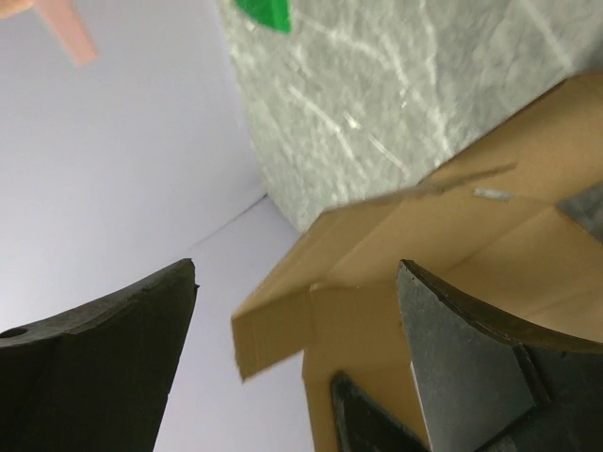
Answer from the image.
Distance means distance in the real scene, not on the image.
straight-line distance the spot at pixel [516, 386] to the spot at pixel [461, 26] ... 8.6 inches
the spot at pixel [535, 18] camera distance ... 7.1 inches
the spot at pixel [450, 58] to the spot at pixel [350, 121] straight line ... 6.3 inches
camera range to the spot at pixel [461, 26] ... 8.6 inches
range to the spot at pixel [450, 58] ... 9.3 inches
